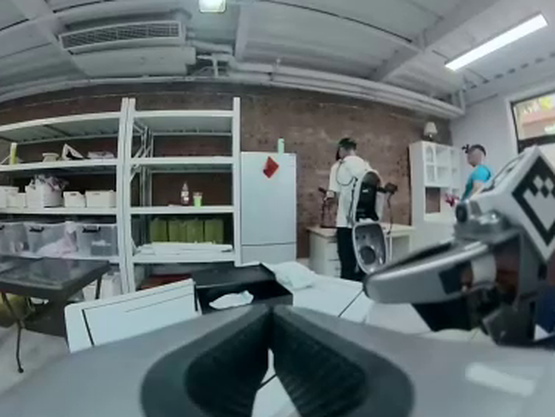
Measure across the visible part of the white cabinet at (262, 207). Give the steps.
Physical size ≈ 53.1 cm
Endpoints: (240, 207), (296, 207)
Size in the image = 296 − 240 = 56 px
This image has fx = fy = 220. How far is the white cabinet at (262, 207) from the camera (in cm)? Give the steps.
Distance = focal length × physical size ÷ size in the image = 220 × 53.1 ÷ 56 = 208.6 cm
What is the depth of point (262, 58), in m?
2.655
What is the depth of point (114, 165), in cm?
177.8
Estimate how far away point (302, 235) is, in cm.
277.0
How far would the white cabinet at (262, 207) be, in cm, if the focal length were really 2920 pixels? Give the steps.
Distance = focal length × physical size ÷ size in the image = 2920 × 53.1 ÷ 56 = 2768.8 cm
